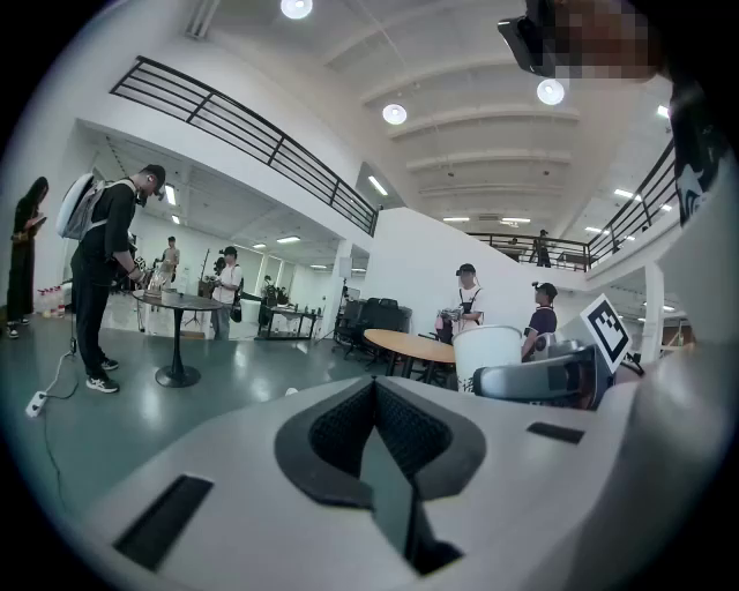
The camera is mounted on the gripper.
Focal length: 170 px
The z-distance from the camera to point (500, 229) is 613.2 cm.
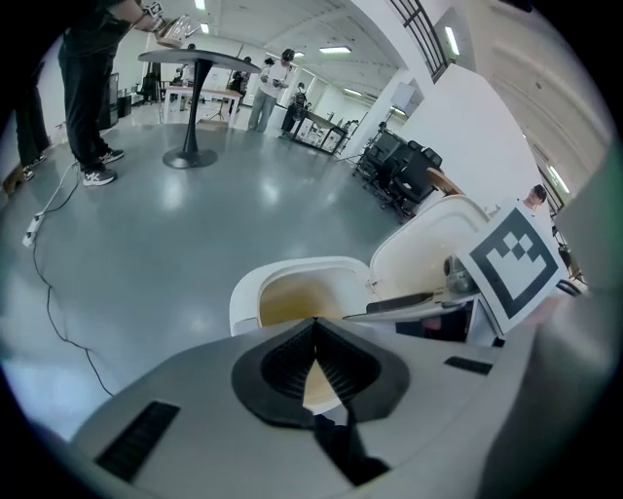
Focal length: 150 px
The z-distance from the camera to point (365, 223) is 140.1 cm.
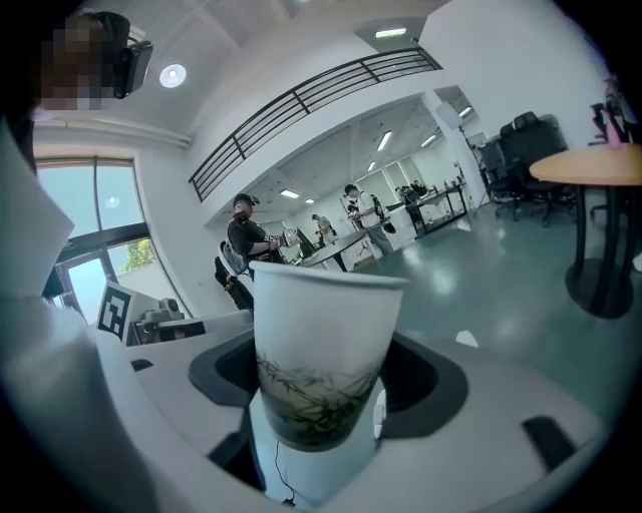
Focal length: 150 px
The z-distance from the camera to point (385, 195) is 666.9 cm.
